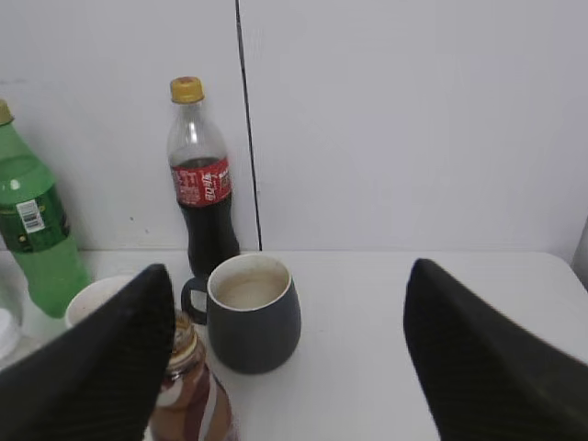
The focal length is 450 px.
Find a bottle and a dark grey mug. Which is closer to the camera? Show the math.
Bottle: at (197, 152), depth ≈ 43.7 cm
Dark grey mug: at (252, 316), depth ≈ 37.3 cm
Compare the depths: 37.3 < 43.7
Answer: dark grey mug
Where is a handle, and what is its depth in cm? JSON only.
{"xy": [195, 285], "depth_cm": 46.4}
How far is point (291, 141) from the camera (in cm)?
48.3
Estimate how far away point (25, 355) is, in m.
0.312
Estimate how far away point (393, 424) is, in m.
0.368
